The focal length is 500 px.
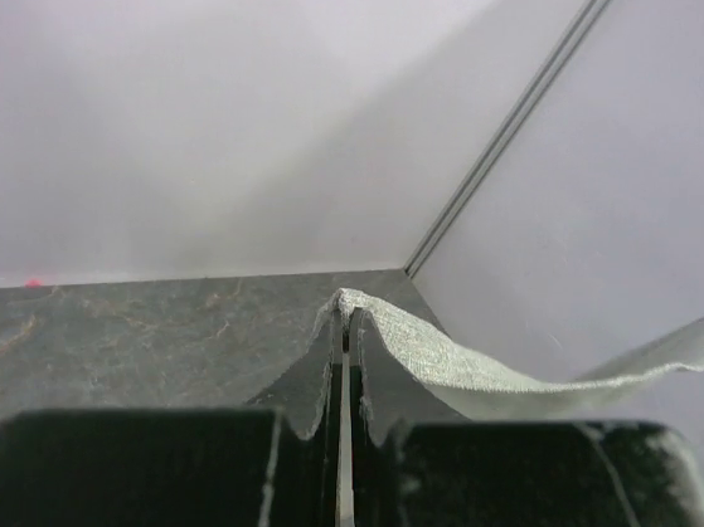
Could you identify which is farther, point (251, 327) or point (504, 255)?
point (504, 255)

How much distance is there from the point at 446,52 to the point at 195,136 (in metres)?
0.420

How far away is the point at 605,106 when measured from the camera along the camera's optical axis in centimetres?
85.1

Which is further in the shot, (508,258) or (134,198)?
(508,258)

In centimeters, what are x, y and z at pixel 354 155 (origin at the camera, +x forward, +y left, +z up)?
(87.1, -0.4, 19.1)

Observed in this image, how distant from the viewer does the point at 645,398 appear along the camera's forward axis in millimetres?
802

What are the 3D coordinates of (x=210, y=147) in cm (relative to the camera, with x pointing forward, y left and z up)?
(72.3, 20.7, 17.0)

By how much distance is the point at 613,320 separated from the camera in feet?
2.770

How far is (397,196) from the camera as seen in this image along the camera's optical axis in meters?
1.013

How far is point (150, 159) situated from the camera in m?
0.691

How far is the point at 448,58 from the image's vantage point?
80.6cm

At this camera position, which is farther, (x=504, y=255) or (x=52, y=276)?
(x=504, y=255)

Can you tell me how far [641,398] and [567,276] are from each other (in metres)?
0.238

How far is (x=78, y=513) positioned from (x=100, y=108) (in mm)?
682

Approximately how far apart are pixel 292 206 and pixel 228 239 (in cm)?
12.8

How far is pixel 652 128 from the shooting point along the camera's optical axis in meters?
0.790

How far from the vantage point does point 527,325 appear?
97.8 cm

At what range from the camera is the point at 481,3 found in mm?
756

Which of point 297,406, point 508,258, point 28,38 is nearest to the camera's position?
point 297,406

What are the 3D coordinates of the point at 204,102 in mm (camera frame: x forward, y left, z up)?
(667, 200, 219)

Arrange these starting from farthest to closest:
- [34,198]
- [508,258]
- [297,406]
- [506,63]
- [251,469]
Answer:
[508,258], [506,63], [34,198], [297,406], [251,469]

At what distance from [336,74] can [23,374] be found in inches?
23.33

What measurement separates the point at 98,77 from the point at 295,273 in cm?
52.6
